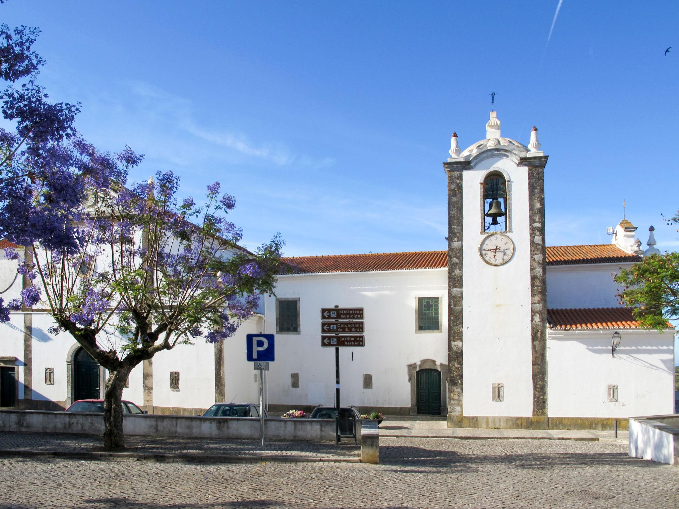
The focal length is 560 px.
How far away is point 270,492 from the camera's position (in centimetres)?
822

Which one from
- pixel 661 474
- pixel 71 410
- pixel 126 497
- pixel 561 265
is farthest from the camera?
pixel 561 265

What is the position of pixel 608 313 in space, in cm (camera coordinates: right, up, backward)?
(901, -197, -1870)

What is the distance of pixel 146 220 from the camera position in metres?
12.2

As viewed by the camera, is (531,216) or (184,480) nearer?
(184,480)

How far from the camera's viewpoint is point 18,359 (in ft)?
72.7

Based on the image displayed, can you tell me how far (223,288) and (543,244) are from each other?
1040 centimetres

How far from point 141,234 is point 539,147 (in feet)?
43.1

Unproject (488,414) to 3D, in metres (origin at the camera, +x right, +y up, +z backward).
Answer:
(4.70, -5.04, -17.58)

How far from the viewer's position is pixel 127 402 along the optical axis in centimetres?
1622

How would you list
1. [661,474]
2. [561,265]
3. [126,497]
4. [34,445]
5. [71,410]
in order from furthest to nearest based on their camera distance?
[561,265] → [71,410] → [34,445] → [661,474] → [126,497]

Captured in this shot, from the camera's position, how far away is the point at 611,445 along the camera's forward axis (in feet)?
47.8

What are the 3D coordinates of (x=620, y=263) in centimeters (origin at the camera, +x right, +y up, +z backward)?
(988, -31, -1964)

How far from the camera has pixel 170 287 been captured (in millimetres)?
12312

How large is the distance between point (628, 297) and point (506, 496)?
352 inches

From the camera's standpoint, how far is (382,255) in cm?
2362

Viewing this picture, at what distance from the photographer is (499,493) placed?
8.47 m

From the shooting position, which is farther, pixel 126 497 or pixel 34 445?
pixel 34 445

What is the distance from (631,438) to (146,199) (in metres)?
12.3

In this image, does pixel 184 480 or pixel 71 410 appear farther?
pixel 71 410

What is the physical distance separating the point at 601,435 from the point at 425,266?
322 inches

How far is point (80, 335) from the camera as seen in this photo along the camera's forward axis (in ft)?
38.2

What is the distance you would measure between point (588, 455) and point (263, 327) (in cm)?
1350
